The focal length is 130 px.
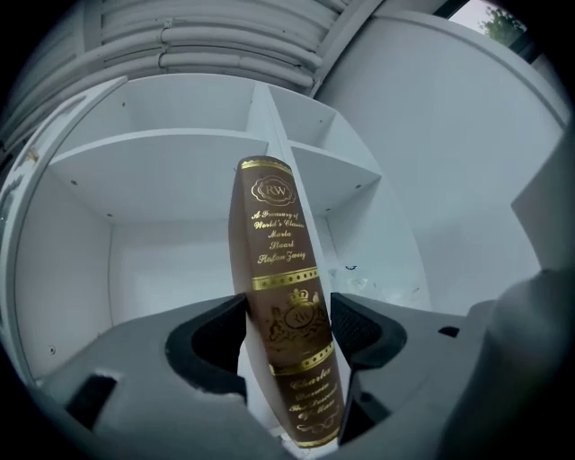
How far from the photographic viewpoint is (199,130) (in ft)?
0.434

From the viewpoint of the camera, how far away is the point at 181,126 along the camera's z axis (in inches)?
12.50

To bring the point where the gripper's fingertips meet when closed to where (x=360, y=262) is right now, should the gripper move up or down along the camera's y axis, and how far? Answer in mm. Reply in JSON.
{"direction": "down", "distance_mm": 39}

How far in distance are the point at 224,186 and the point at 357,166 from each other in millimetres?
272

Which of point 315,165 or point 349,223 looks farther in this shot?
point 349,223

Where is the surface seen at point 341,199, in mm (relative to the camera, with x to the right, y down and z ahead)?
(161, -88, 376)

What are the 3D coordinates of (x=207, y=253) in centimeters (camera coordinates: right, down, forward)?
(-18.5, 5.8, 28.4)

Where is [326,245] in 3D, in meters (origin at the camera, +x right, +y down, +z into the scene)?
(0.124, 0.053, 0.411)

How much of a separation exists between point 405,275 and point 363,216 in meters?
0.173

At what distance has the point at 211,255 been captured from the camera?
0.287 metres

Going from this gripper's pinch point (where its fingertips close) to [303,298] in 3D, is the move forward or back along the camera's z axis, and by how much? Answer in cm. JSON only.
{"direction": "back", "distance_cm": 3.9}

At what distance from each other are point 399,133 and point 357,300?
2.621ft

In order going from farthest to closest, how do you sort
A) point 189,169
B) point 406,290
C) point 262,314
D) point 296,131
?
point 296,131 → point 406,290 → point 189,169 → point 262,314

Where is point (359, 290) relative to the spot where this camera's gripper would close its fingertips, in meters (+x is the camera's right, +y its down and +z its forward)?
(0.135, 0.068, 0.124)

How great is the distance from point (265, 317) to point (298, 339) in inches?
0.91

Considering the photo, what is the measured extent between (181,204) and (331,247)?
0.426 m

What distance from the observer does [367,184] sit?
1.008 ft

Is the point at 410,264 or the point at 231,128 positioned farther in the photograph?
the point at 231,128

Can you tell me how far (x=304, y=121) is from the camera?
413mm

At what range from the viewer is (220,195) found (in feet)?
0.849

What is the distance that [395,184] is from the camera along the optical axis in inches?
20.21

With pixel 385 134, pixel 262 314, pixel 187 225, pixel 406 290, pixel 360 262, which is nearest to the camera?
pixel 262 314

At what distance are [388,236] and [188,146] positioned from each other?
408 millimetres

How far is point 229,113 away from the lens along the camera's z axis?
1.106 ft

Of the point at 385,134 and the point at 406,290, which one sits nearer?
the point at 406,290

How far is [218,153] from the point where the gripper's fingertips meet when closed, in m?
0.204

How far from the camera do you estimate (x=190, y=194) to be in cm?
23.0
